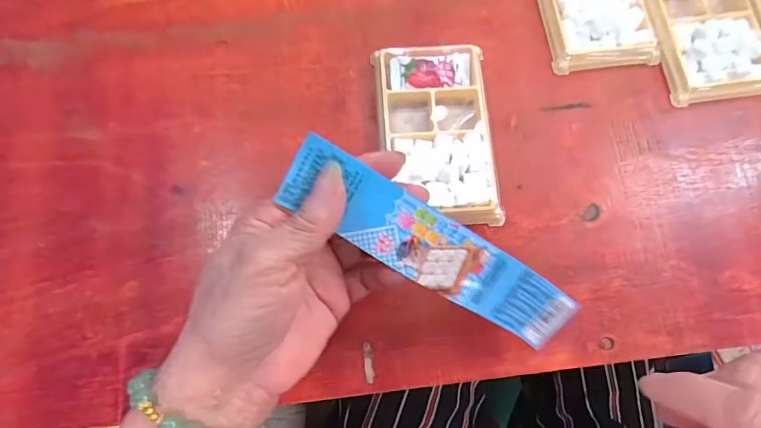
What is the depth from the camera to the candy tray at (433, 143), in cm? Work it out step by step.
Edges: (437, 46), (461, 223)
True size across the line of sight ≈ 12.4 cm
Apparent size = √((461 − 437)² + (223 − 46)²) = 179 px
Focal length ≈ 450 px
Distance = focal length × true size ÷ apparent size = 450 × 12.4 ÷ 179 = 31.2 cm
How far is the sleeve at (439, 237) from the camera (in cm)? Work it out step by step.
Edges: (291, 162), (568, 322)
True size across the line of sight ≈ 16.8 cm
Apparent size = √((568 − 291)² + (322 − 162)²) = 320 px
Distance = focal length × true size ÷ apparent size = 450 × 16.8 ÷ 320 = 23.6 cm
